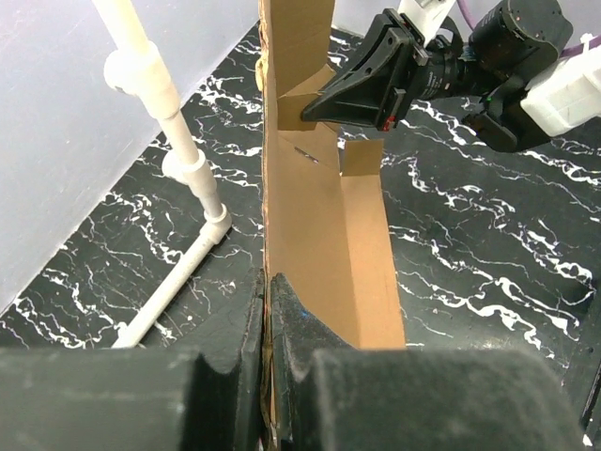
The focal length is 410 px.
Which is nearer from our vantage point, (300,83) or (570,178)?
(300,83)

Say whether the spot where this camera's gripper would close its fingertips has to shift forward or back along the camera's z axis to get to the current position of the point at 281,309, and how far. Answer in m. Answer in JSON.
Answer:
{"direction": "back", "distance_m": 0.048}

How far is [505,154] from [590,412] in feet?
1.20

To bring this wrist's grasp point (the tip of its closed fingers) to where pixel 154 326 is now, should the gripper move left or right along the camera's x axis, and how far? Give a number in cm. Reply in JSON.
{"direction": "left", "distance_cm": 19.6}

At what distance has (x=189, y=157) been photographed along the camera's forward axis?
17.72 inches

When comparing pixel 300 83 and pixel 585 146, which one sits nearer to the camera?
pixel 300 83

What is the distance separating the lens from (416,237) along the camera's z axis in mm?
599

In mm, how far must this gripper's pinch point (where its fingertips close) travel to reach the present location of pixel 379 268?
395

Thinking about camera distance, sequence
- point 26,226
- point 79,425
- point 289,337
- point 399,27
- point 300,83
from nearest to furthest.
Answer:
point 79,425 < point 289,337 < point 399,27 < point 300,83 < point 26,226

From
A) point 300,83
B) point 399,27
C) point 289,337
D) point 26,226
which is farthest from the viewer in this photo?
point 26,226

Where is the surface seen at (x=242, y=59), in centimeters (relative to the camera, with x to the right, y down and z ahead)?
(-11.2, -32.0, 77.9)

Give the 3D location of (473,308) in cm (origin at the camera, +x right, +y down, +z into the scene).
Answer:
(22.8, 11.0, 55.0)

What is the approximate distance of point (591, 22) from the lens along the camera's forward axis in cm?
59.8

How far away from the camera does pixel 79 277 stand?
23.77 inches

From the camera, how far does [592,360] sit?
520 millimetres

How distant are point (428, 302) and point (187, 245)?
359 millimetres

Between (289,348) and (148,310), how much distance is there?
0.53 m

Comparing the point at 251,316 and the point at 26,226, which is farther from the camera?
the point at 26,226

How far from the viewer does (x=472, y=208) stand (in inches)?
24.15

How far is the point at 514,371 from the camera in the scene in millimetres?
34

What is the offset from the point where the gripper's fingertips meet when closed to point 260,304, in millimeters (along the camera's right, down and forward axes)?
(2, 2, -39)

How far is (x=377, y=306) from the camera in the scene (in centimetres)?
49.7

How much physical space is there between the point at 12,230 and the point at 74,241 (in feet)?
0.32

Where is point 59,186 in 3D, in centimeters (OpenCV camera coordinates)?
(-36.3, -5.9, 58.6)

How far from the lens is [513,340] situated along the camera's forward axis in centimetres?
53.0

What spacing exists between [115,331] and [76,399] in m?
0.60

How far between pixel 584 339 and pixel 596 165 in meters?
0.27
